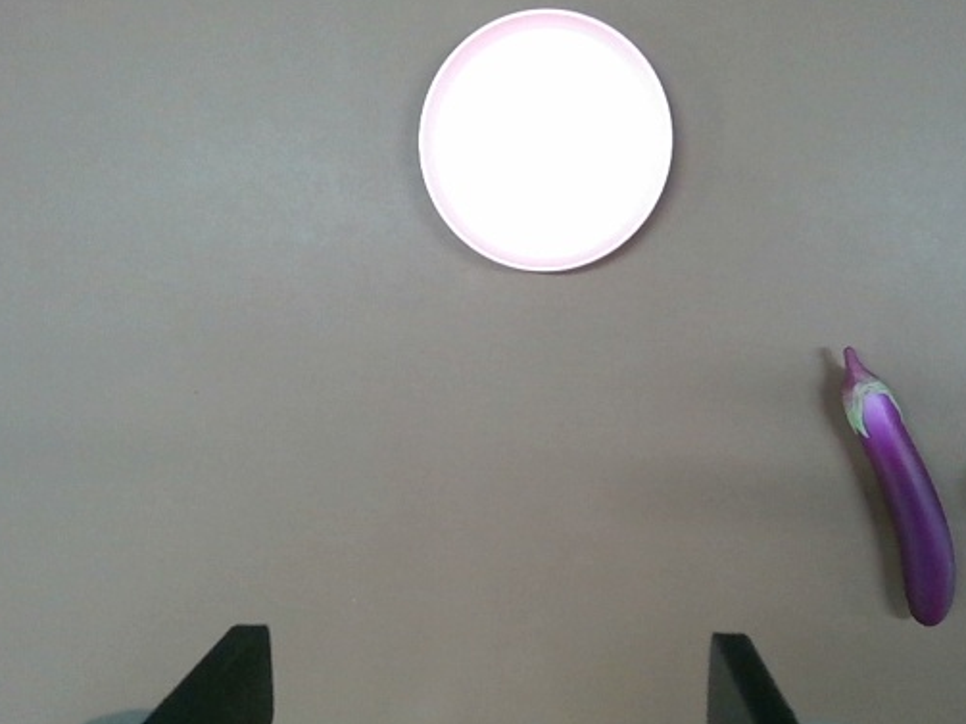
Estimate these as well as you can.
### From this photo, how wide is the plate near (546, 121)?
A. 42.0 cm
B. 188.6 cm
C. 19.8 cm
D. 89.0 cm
C

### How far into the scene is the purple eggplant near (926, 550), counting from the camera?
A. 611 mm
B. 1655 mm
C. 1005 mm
A

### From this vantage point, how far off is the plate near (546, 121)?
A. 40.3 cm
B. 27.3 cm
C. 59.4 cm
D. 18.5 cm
C

